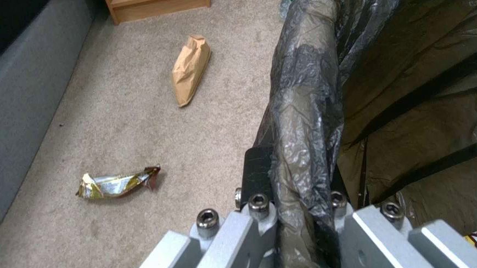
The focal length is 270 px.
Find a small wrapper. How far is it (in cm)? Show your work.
Position in the image: (105, 187)
Opposite edges: (79, 187), (155, 179)
Span in the image = sqrt((155 - 79)^2 + (187 - 179)^2) = 76 px
Real span: about 16.3 cm
Depth = focal length * real span / span in the image = 270 * 16.3 / 76 = 57.9 cm
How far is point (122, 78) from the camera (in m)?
0.846
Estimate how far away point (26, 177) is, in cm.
66.3
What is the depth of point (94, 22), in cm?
105.6
